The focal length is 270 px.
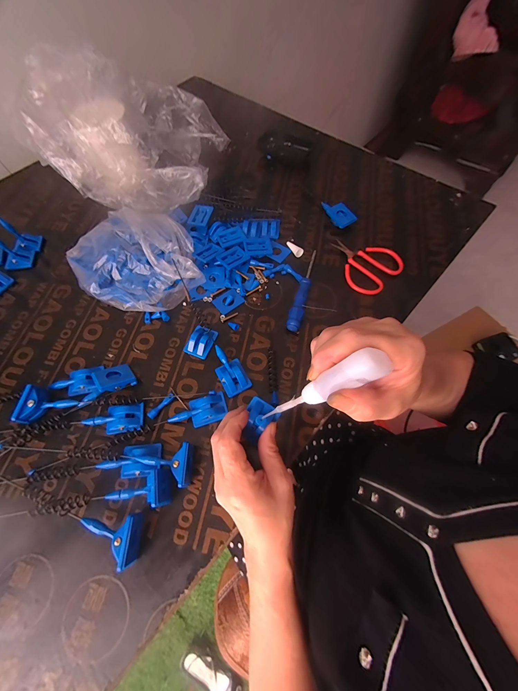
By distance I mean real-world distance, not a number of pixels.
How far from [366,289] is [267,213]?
21.8 centimetres

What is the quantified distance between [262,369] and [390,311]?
0.672 feet

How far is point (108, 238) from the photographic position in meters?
0.406

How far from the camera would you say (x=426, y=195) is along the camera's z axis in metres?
0.474

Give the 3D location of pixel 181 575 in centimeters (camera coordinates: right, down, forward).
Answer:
(-7.8, 23.1, 27.1)

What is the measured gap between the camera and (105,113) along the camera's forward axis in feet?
1.425

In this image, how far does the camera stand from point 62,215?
0.509 m

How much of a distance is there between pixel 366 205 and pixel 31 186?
672 millimetres

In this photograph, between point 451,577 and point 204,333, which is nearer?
point 451,577

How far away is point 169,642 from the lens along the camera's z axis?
0.826 m

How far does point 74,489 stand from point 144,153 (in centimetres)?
52.2

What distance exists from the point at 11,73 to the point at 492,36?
1841 millimetres

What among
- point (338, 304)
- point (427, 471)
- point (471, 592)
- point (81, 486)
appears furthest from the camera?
point (338, 304)

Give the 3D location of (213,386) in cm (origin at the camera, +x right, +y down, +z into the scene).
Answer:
(-5.9, 5.3, 35.2)

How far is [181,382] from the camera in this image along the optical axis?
357 millimetres

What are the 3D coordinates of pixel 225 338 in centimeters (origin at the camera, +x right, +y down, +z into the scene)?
(-4.7, -1.1, 38.4)

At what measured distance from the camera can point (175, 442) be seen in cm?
32.5

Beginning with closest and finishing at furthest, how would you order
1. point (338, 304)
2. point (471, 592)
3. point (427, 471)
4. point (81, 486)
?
point (471, 592)
point (427, 471)
point (81, 486)
point (338, 304)

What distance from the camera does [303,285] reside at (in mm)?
395

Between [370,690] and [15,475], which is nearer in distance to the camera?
[370,690]

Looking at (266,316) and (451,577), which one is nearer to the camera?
(451,577)

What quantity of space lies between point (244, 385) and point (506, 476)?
253 millimetres

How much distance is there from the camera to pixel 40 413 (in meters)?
0.335
